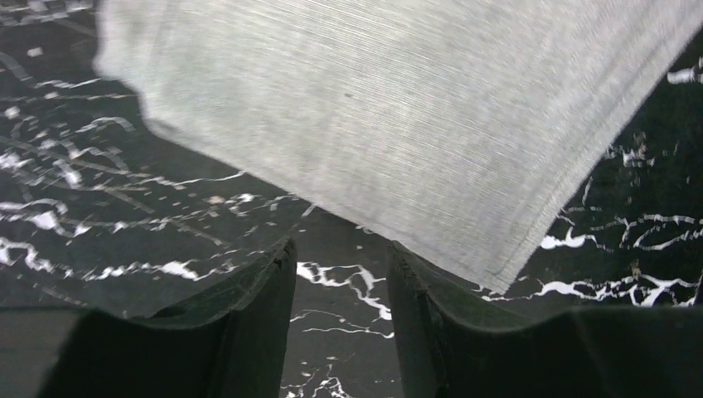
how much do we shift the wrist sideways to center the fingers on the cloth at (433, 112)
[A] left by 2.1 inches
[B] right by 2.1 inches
B
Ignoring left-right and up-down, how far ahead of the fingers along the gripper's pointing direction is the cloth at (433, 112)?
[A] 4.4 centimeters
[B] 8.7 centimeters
B
